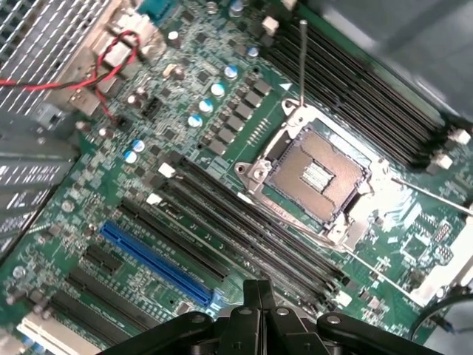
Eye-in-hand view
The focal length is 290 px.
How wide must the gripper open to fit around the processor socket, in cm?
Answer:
5.8 cm.
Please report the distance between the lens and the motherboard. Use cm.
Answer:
20.1 cm.
